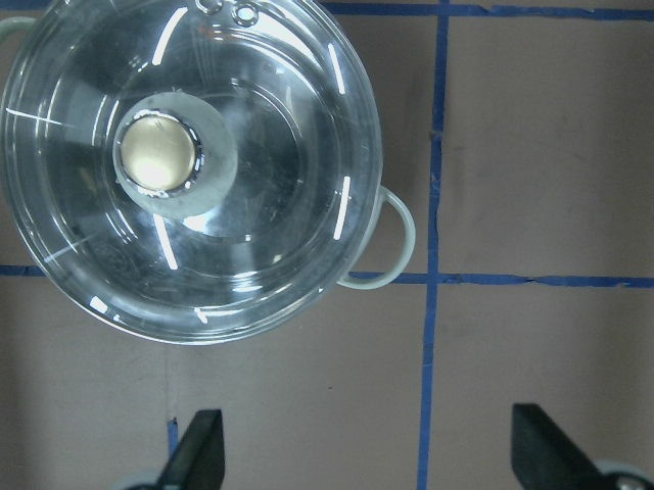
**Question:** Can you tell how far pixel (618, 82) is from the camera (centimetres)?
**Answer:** around 42.4 cm

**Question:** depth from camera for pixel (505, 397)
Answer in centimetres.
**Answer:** around 46.0 cm

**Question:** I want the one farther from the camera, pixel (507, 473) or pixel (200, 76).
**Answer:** pixel (507, 473)

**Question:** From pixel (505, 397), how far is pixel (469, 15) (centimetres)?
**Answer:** around 35.8 cm

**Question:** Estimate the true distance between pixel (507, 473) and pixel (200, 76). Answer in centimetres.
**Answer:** around 46.4 cm

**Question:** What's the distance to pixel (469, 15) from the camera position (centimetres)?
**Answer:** around 41.8 cm

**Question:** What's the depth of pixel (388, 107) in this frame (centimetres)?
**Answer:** around 42.8 cm

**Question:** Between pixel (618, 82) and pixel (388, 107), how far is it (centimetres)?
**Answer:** around 20.8 cm

